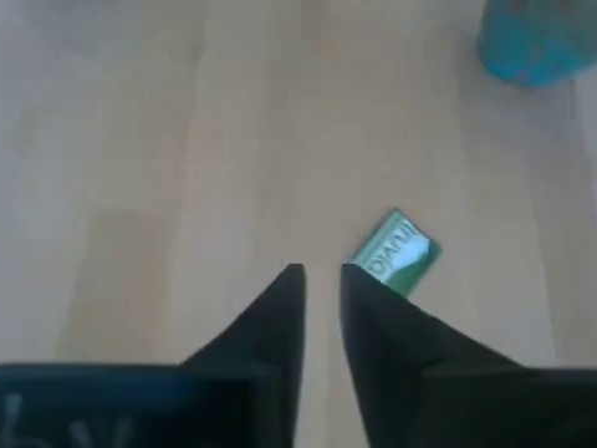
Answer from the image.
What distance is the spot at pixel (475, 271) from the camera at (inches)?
Roughly 10.2 inches.
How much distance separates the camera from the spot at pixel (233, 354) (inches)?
Close to 2.3 inches.
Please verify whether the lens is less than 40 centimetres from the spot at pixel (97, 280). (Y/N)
Y
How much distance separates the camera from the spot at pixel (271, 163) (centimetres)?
Close to 25.9 centimetres.
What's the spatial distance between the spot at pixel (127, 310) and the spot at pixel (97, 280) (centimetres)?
I get 2.4 centimetres.
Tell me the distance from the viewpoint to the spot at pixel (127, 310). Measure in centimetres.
Approximately 21.5 centimetres.
